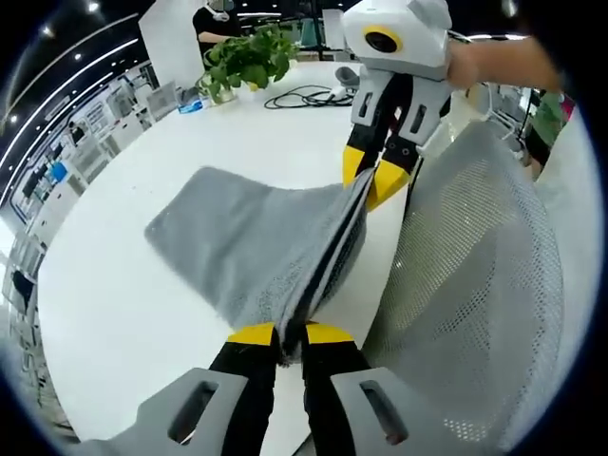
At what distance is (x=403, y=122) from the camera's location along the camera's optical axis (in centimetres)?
13.7

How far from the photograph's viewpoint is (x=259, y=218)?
291 mm

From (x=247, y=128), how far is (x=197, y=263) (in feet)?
1.298

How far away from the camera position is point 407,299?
189 millimetres

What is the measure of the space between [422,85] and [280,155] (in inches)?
12.00

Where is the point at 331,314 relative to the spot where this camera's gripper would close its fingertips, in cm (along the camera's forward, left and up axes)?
(8.1, -3.7, -3.8)

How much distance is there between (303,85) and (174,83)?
2.493 meters

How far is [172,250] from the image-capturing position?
274 mm

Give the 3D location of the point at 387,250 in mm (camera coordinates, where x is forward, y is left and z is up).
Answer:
(241, -113, -22)

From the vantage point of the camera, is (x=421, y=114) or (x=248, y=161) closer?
(x=421, y=114)

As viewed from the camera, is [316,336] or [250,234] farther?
[250,234]

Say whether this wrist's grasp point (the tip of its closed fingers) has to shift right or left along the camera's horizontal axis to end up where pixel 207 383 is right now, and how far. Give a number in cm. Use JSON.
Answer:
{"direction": "left", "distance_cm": 2.9}

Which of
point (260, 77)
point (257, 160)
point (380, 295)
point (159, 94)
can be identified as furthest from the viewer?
point (159, 94)

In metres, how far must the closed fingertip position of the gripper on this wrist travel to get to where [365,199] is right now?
0.101

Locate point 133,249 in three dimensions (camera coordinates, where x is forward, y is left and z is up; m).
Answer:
(0.286, 0.313, -0.031)

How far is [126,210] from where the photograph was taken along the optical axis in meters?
0.361

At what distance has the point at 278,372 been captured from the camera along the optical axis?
0.171 meters

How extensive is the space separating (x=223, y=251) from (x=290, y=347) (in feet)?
0.650

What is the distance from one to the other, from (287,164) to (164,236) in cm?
25.6

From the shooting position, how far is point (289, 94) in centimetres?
62.9

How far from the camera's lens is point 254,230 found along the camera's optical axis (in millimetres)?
279

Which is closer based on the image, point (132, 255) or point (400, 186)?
point (400, 186)

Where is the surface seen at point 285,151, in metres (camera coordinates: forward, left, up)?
(0.387, 0.028, 0.166)

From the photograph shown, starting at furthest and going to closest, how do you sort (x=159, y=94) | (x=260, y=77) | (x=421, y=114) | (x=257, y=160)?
1. (x=159, y=94)
2. (x=260, y=77)
3. (x=257, y=160)
4. (x=421, y=114)

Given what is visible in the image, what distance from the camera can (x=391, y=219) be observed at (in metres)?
0.267

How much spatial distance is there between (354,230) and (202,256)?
0.214 metres

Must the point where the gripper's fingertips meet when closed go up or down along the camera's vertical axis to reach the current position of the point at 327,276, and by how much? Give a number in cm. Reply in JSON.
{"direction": "up", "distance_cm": 2.4}
